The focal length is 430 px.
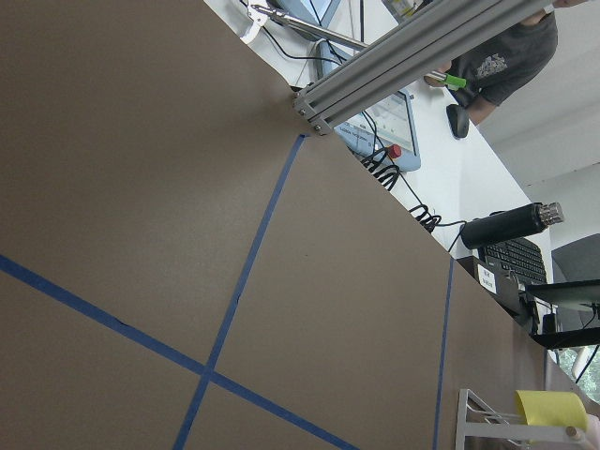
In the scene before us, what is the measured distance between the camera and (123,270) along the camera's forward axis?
389 mm

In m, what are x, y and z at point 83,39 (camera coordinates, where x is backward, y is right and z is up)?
(-0.422, -0.210, 0.182)

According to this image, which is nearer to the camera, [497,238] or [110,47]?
[110,47]

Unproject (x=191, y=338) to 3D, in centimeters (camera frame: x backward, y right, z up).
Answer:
(-41.6, -10.3, -10.7)

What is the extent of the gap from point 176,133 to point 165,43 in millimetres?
110

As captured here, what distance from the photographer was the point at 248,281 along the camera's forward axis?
480 millimetres

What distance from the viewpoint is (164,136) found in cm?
45.6

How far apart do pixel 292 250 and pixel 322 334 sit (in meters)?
0.110

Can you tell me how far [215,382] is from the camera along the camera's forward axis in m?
0.420

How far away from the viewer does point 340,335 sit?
557mm

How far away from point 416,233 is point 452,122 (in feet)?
2.087

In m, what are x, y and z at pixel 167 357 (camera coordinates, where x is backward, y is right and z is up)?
(-0.395, -0.120, -0.119)

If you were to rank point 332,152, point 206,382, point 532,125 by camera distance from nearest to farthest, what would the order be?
point 206,382, point 332,152, point 532,125

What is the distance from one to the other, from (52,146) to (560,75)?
109.08 inches

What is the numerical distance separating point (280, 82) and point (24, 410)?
1.570 ft

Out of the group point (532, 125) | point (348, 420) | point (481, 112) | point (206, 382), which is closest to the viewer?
point (206, 382)

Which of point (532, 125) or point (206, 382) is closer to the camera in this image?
point (206, 382)

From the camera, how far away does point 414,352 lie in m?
0.657

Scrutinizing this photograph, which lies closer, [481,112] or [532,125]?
[481,112]

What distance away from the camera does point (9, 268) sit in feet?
1.081

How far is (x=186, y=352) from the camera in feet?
1.338

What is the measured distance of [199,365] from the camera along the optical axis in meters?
0.414

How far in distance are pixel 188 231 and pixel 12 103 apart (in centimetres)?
18.6
